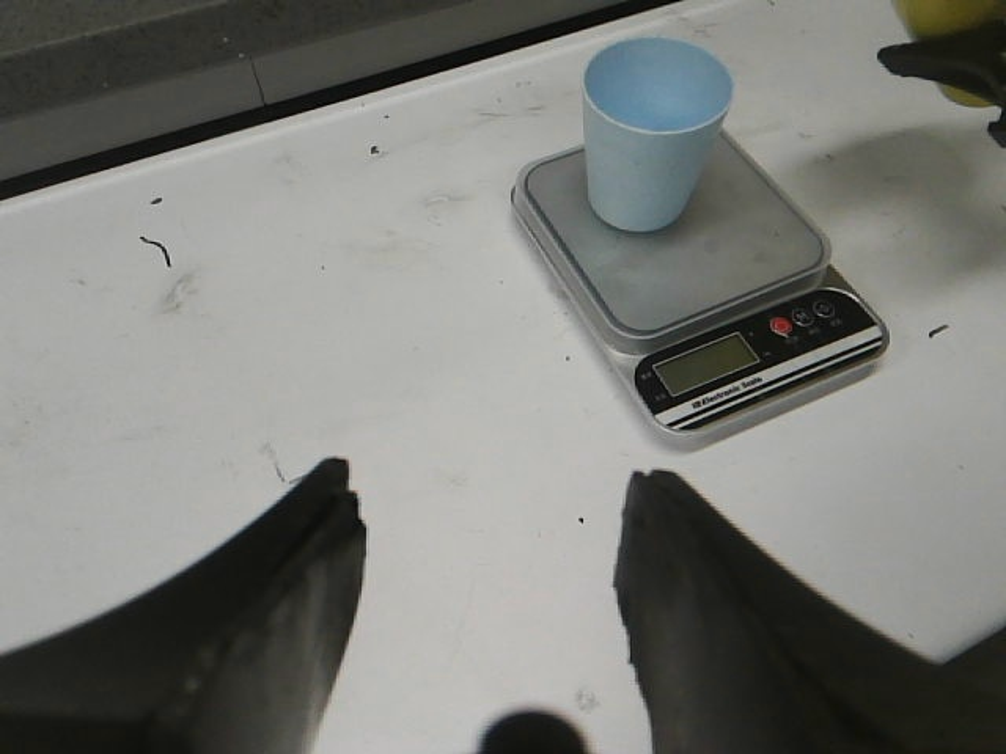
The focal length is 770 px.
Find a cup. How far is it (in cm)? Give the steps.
Location: (657, 93)
Edges: (657, 38), (657, 228)
Span in pixels = 228 - 38 = 190 px
Actual span ≈ 9.9 cm
Distance = focal length * actual span / span in pixels = 770 * 9.9 / 190 = 40.1 cm
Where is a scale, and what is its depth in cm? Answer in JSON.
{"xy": [720, 313], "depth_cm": 41.6}
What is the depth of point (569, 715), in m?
0.333
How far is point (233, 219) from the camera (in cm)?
50.2
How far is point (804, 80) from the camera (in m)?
0.579
